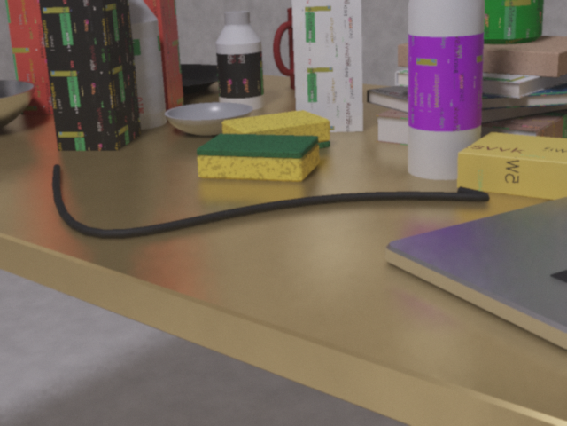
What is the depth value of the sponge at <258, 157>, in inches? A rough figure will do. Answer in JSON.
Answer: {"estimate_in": 28}
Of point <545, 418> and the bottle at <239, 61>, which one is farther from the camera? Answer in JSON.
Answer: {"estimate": "bottle at <239, 61>"}
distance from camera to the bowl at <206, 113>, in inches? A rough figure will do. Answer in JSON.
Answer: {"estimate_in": 37}
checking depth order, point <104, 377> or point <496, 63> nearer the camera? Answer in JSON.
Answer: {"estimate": "point <496, 63>"}
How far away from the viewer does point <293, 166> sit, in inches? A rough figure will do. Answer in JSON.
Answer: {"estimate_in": 28}
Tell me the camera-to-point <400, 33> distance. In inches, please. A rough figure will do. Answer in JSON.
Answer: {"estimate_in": 133}
